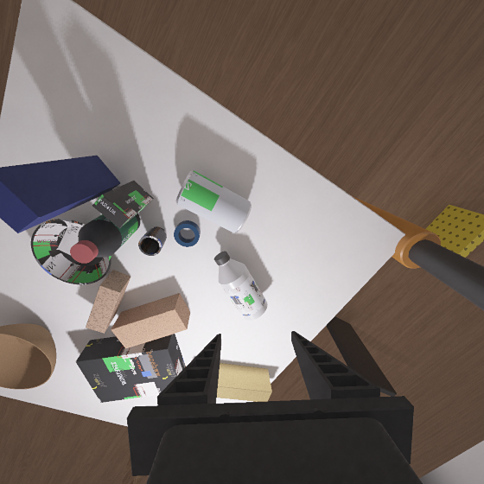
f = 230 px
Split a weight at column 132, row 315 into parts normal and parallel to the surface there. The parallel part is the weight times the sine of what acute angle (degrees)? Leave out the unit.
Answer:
90
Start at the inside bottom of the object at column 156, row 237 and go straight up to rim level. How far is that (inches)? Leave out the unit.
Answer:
2.0
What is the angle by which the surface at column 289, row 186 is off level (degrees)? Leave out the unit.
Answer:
0
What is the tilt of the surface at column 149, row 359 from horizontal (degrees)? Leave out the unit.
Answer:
0
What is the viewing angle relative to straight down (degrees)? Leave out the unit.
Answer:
25
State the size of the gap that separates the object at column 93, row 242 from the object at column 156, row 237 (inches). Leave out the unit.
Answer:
0.7
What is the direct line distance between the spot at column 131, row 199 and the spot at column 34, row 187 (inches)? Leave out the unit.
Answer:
5.0
